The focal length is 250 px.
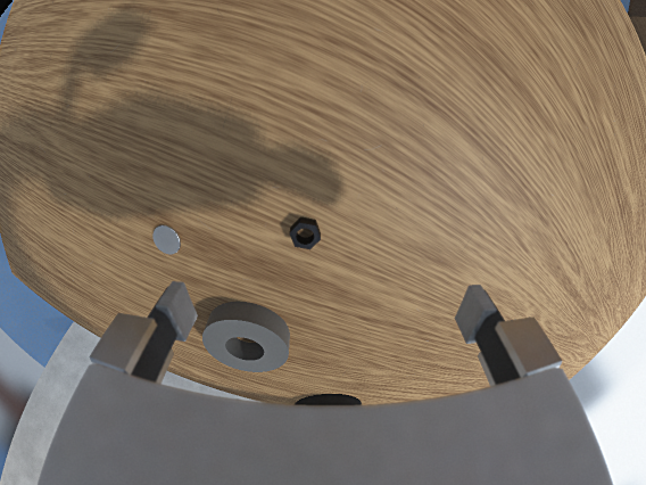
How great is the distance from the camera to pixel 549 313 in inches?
8.48

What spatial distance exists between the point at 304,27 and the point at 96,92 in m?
0.135

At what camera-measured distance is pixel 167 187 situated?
133 mm

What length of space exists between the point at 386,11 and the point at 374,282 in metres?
0.170

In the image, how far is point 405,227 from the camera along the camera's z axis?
0.501 ft

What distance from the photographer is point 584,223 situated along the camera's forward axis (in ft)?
0.497

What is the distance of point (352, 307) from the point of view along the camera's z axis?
0.186m

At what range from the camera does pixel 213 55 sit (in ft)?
0.321

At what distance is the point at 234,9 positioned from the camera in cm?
8.5

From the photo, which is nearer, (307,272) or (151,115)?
(151,115)

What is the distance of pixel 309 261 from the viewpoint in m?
0.164

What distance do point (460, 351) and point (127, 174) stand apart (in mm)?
336

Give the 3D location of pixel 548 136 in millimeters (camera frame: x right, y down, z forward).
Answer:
(156, -77, 116)

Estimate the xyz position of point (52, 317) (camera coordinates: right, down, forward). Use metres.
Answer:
(-2.381, 0.602, 1.238)

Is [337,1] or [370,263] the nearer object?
[337,1]

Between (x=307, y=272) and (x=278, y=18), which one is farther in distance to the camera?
(x=307, y=272)

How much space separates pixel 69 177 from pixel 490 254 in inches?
13.00
